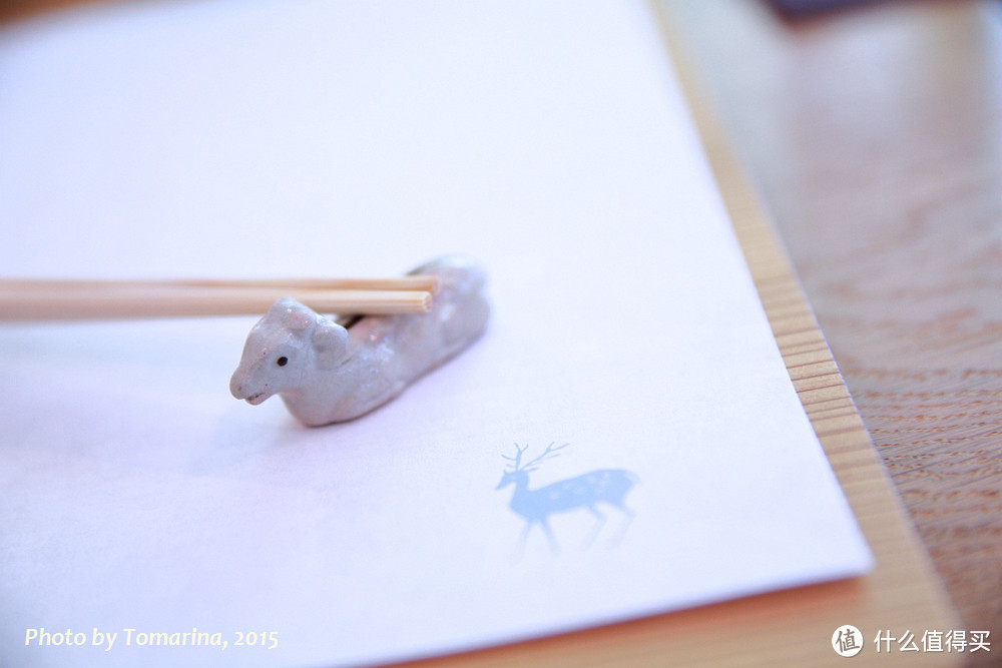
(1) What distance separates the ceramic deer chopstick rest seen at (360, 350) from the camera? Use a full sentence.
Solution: The picture puts the ceramic deer chopstick rest seen at (360, 350) at a depth of 21cm.
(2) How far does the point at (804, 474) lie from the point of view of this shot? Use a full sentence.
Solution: The point at (804, 474) appears at a camera distance of 19cm.
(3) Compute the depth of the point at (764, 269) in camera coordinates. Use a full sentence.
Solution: The point at (764, 269) appears at a camera distance of 23cm.
